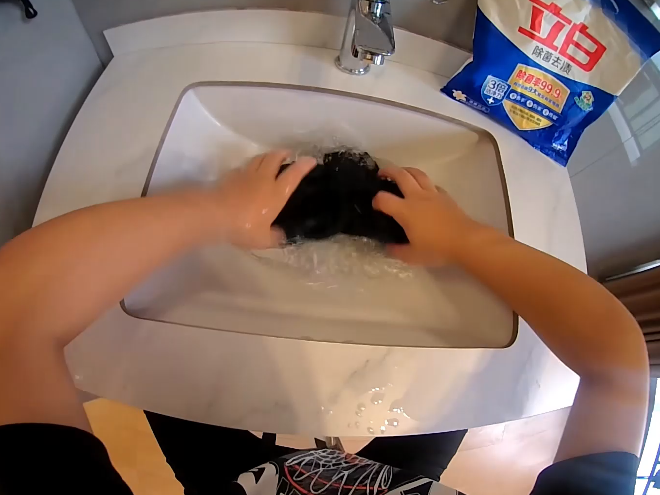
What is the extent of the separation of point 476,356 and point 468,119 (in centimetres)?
31.7

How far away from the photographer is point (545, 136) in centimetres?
35.2

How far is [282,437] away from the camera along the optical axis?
0.558 metres

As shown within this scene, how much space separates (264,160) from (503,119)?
0.345 meters

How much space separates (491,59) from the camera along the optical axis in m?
0.290

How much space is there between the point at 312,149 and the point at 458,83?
0.243 m

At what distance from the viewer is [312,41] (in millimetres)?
369

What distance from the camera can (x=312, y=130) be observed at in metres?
0.417

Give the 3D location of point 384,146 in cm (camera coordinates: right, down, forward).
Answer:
(8.5, -15.8, 44.4)

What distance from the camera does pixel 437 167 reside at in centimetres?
44.6

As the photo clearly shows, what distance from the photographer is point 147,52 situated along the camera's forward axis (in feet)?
1.100

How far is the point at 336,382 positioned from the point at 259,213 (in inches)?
7.68

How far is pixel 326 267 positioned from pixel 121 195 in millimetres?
273

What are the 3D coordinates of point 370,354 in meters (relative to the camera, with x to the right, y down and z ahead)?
(0.038, 0.099, 0.263)

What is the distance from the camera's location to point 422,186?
35.6 centimetres

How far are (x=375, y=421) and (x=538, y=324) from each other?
0.188 m

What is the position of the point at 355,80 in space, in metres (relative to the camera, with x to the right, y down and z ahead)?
(0.036, -0.224, 0.357)

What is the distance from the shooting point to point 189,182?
1.210ft
